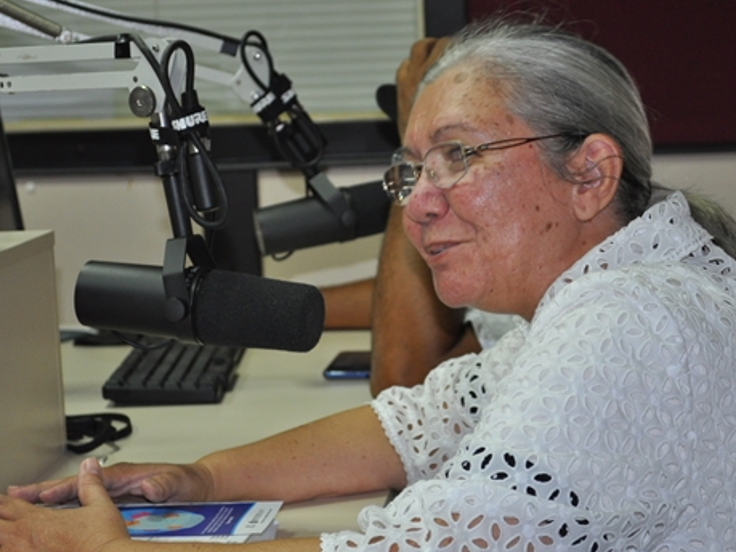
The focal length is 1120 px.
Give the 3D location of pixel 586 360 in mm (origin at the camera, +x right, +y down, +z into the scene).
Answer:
(193, 74, 987)

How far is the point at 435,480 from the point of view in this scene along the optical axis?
3.26ft

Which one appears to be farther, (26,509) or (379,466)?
(379,466)

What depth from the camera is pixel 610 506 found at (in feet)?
3.13

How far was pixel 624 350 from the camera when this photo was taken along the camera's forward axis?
3.27 feet

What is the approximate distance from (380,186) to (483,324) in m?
0.30

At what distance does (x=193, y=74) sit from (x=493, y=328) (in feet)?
2.89

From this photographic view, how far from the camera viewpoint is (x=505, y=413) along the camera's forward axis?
0.99 meters

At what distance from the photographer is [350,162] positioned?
2.71 meters

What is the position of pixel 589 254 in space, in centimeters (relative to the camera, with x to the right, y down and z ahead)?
(24, -2, 120)

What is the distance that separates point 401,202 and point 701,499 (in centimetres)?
58

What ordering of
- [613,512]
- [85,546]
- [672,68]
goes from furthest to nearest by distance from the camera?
[672,68], [85,546], [613,512]

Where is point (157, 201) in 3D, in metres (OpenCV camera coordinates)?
(-0.52, -0.18, 2.80)

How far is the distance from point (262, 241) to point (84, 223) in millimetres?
1170

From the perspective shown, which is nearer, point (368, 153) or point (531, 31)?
point (531, 31)

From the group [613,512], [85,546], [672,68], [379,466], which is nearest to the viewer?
[613,512]

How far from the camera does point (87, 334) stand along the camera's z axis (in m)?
2.42

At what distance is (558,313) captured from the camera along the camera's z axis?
1.08 m

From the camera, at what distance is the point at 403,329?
193cm

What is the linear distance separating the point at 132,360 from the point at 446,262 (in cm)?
94

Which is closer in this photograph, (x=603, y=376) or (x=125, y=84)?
(x=603, y=376)

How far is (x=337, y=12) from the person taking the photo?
2.77m

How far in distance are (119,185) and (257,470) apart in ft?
4.81
